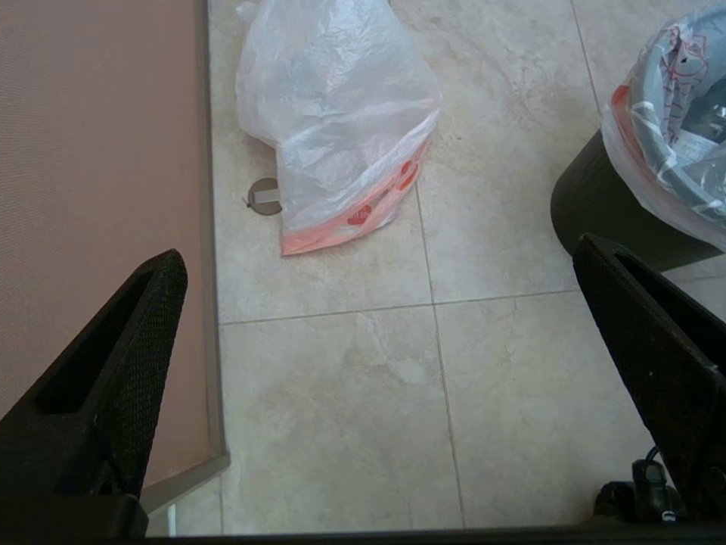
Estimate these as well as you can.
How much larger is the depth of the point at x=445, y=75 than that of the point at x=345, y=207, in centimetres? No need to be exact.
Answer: by 13 centimetres
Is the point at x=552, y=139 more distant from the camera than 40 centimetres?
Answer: Yep
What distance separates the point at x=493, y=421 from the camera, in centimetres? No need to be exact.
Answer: 66 centimetres or so.
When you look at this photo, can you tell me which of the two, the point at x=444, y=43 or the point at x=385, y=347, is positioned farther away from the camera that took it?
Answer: The point at x=444, y=43, it's more distant.
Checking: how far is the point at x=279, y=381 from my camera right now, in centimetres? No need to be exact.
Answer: The camera is 64 centimetres from the point at x=279, y=381.
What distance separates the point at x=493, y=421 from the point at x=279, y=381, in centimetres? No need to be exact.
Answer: Close to 29 centimetres.
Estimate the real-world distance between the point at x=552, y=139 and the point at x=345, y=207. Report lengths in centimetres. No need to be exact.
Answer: Close to 36 centimetres.
